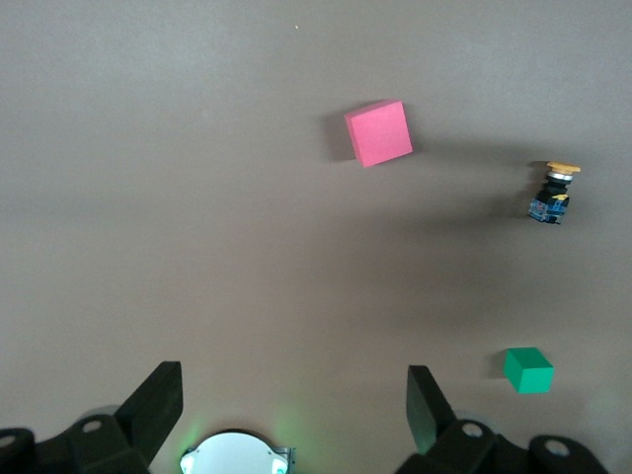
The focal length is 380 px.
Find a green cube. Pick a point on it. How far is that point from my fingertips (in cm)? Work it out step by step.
Where the fingertips would meet: pixel (295, 385), depth ≈ 16.4 cm
Green cube: pixel (529, 370), depth ≈ 58.6 cm
Ahead = object depth − fingertip depth = 58.6 − 16.4 = 42.2 cm
Right of the fingertips ≈ 33.6 cm
Down from the fingertips ≈ 13.8 cm
Straight-line distance = √(ahead² + right² + down²) = √(42.2² + 33.6² + 13.8²) = 55.7 cm
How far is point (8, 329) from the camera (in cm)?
57.5
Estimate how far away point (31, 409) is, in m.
0.633
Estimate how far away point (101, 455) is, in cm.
9.4
